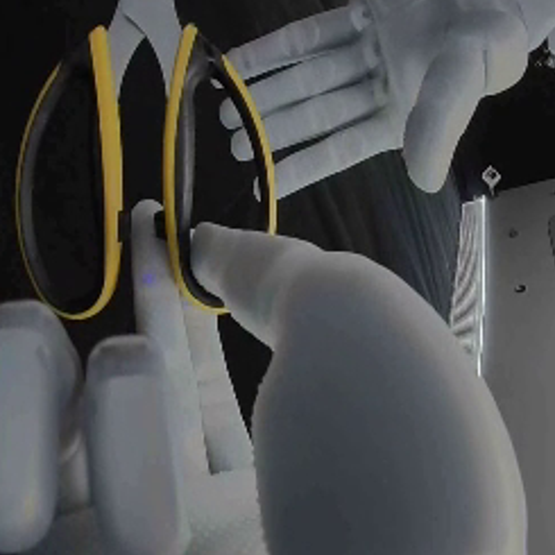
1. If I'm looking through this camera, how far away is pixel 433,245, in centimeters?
It's 163.8 centimeters away.
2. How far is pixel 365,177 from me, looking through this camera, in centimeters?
About 104.9 centimeters from the camera.
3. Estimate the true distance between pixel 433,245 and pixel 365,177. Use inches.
It comes to 33.0 inches.
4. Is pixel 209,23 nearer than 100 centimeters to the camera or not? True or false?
true
